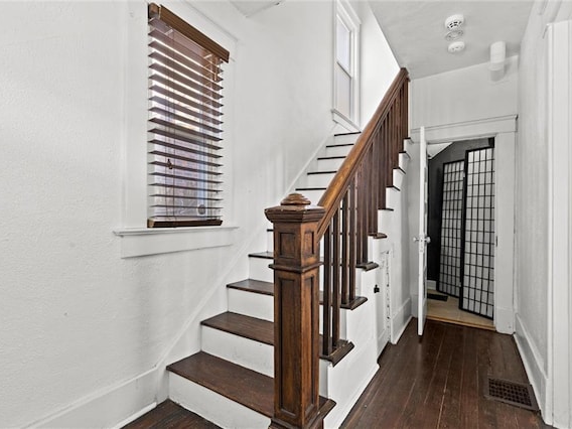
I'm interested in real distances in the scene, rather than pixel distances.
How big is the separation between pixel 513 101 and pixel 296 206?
9.50ft

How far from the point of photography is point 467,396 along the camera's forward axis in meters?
2.01

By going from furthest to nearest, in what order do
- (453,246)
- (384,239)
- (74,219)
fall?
(453,246) > (384,239) > (74,219)

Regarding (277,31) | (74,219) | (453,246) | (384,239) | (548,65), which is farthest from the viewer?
(453,246)

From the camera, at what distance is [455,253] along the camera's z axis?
4.65 metres

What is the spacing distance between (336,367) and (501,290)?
7.60 feet

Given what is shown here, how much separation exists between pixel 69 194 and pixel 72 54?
0.64 m

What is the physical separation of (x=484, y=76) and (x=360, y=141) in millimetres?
2042

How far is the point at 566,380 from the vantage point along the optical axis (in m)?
1.74

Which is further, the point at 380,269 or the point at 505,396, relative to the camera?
the point at 380,269

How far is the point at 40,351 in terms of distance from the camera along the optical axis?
1.42 m

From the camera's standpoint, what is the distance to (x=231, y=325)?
2076mm

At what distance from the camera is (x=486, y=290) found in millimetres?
3779

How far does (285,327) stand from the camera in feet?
4.58

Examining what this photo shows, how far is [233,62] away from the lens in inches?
93.3

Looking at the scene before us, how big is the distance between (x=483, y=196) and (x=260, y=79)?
3030 millimetres

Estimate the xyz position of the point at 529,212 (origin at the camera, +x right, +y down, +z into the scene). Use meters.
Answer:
(1.81, -0.01, 2.46)

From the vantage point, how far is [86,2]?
155 centimetres

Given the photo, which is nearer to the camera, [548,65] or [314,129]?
[548,65]

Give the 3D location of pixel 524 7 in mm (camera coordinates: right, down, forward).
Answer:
(1663, -1445, 2312)

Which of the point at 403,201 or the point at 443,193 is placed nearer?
the point at 403,201

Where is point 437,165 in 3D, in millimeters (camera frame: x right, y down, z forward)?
(2348, -757, 5133)

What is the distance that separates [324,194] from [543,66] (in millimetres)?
1565
